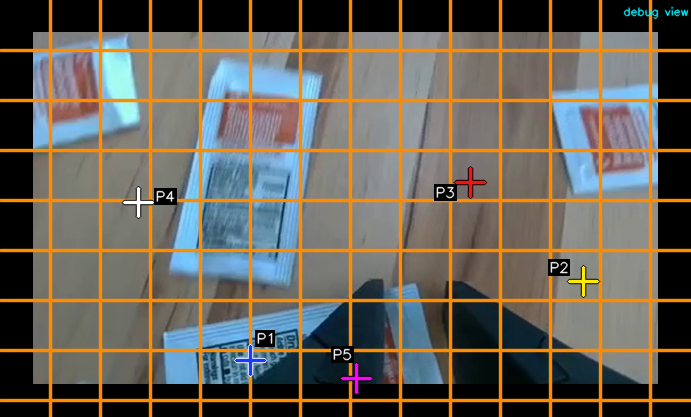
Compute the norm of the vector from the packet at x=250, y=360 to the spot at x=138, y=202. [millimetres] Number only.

53

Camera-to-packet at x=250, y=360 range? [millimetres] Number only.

105

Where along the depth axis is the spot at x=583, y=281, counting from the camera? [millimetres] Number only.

108

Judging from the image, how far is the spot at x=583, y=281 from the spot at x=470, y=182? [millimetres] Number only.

40

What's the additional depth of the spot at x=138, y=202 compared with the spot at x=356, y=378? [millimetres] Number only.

59

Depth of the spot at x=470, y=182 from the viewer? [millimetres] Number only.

118

